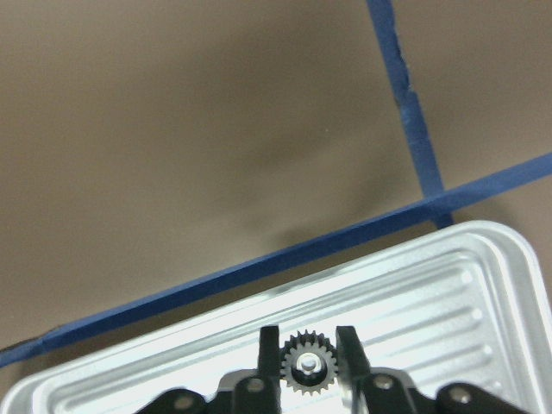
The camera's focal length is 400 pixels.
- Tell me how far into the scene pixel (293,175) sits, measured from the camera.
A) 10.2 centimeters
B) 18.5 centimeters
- B) 18.5 centimeters
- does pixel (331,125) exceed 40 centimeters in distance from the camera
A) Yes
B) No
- B) No
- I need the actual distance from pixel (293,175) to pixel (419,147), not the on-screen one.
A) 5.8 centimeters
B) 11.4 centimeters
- A) 5.8 centimeters
